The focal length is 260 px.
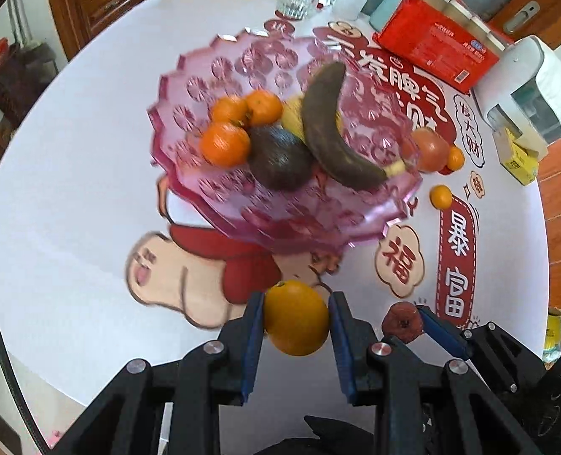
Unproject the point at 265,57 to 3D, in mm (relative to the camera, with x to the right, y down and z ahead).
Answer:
(-20, -208, 269)

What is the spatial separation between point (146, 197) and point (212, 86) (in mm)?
138

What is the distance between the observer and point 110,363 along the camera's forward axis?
184mm

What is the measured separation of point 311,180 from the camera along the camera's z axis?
0.927ft

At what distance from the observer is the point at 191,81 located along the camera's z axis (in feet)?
0.737

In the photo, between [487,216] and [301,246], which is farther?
[487,216]

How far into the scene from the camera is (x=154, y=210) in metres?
0.236

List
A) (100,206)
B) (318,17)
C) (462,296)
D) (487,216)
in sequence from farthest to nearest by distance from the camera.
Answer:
(318,17)
(487,216)
(462,296)
(100,206)

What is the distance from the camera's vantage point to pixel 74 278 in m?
0.196

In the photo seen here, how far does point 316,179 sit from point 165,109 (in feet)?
0.575

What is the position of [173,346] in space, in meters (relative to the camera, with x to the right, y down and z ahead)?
(-0.100, 0.108, 0.206)

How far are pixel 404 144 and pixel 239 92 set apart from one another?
0.653 feet

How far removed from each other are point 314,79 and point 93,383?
34.9 cm

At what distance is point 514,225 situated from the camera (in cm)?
39.1

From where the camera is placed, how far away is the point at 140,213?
0.231 meters

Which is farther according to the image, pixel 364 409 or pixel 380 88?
pixel 380 88

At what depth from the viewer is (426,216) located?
1.042 ft

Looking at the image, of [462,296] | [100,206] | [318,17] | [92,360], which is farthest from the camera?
[318,17]

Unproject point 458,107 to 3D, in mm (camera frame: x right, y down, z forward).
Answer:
(400, -279, 441)

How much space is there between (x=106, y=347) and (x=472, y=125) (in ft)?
2.424

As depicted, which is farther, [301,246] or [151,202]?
[151,202]

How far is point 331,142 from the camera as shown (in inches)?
8.58

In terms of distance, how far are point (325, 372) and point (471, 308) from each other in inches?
10.03
